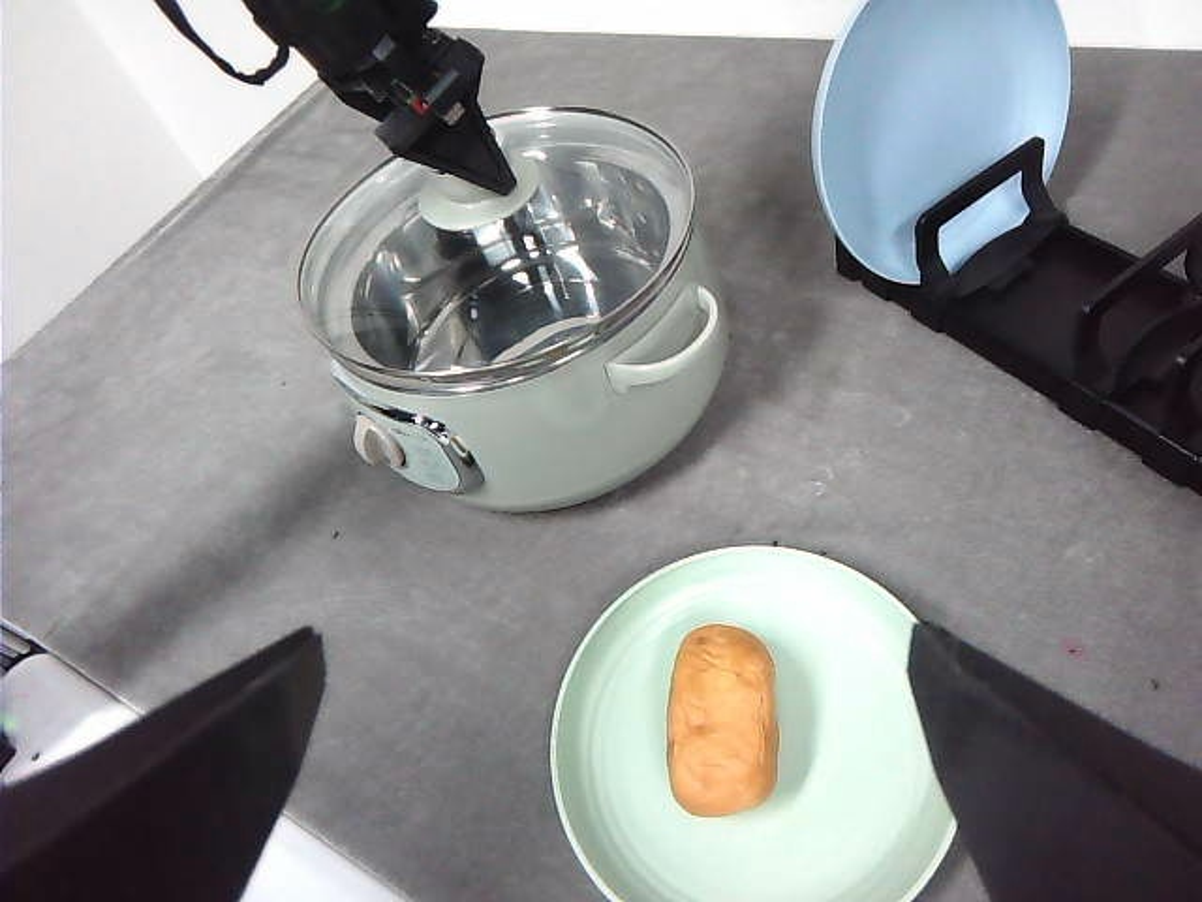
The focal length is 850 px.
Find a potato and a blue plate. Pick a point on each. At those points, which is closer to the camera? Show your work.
Potato: pixel (724, 715), depth: about 39.4 cm
Blue plate: pixel (940, 113), depth: about 54.6 cm
Comparison: 39.4 < 54.6
Answer: potato
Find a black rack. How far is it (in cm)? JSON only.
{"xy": [1052, 303], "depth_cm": 54.2}
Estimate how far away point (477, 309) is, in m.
0.61
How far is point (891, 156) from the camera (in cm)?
54.3
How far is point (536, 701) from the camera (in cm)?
47.4
